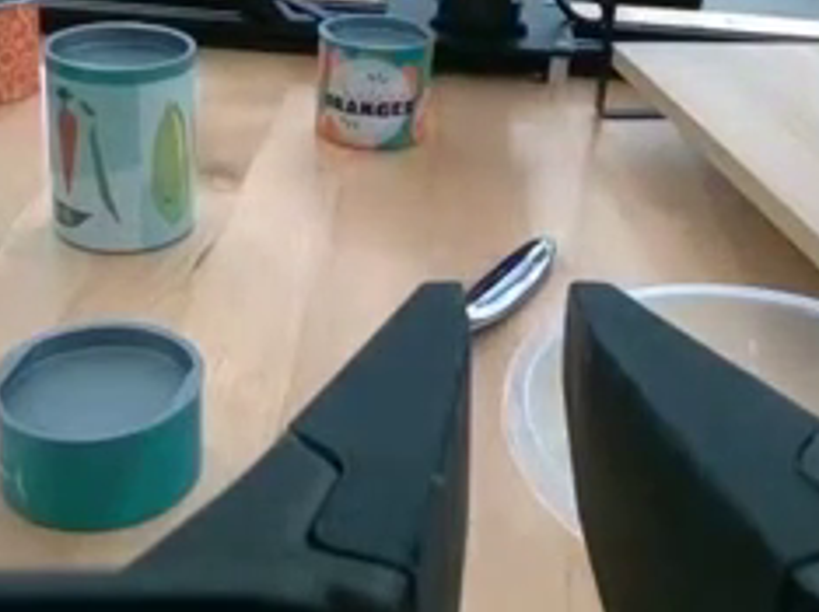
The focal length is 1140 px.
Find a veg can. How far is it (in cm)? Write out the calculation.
Position in the image: (124, 64)
Edge pixels: (120, 22), (120, 250)
Apparent size = 250 - 22 = 228 px
Actual size ≈ 10.4 cm
Depth = focal length · actual size / apparent size = 1140 · 10.4 / 228 = 52.0 cm
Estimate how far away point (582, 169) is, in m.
0.61
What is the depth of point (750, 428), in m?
0.07
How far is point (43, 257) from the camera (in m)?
0.48
